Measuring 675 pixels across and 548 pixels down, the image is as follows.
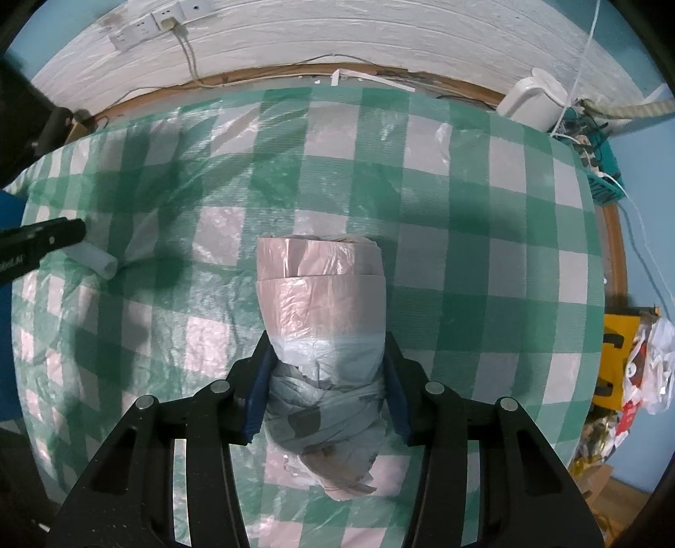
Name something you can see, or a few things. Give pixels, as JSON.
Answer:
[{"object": "white appliance", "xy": [532, 101]}, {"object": "teal basket", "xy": [603, 186]}]

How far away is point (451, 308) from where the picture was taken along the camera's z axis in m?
0.135

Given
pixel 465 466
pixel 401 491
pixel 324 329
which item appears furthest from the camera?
pixel 401 491

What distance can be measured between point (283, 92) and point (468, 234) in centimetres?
14.3

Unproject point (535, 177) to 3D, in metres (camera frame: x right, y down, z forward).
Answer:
(0.144, -0.066, 0.128)

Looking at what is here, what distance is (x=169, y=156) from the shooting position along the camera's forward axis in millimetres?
143

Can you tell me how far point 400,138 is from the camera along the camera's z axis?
0.137 meters

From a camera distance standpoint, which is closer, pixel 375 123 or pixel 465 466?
pixel 465 466

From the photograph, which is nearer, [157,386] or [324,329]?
[324,329]

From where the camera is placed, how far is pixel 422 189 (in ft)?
0.461

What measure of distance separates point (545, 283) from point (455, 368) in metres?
0.084

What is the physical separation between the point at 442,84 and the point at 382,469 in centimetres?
84.3

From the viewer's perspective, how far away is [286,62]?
21.29 inches

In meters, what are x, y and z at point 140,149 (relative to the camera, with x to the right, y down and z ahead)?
(-0.138, -0.092, 0.141)

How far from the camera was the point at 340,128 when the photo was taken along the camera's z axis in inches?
5.42

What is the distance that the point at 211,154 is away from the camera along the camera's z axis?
0.465 feet

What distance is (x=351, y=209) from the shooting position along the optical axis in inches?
5.61

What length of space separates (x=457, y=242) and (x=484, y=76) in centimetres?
72.7
